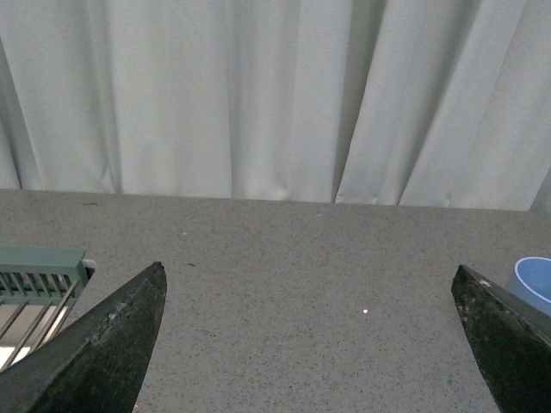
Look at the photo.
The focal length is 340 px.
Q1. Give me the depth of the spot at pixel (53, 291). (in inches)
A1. The distance from the camera to the spot at pixel (53, 291) is 19.6 inches.

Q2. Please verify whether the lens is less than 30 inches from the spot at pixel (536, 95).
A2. Yes.

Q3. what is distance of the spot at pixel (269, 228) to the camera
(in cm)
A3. From the viewpoint of this photo, the spot at pixel (269, 228) is 57.9 centimeters away.

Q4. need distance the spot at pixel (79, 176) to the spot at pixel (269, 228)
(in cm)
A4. Measured in 3D, the distance from the spot at pixel (79, 176) to the spot at pixel (269, 228) is 37.5 centimeters.

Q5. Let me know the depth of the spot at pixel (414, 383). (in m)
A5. The z-distance from the camera to the spot at pixel (414, 383) is 0.365 meters.

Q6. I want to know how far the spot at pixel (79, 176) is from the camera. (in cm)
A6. The z-distance from the camera to the spot at pixel (79, 176) is 64.2 centimeters.

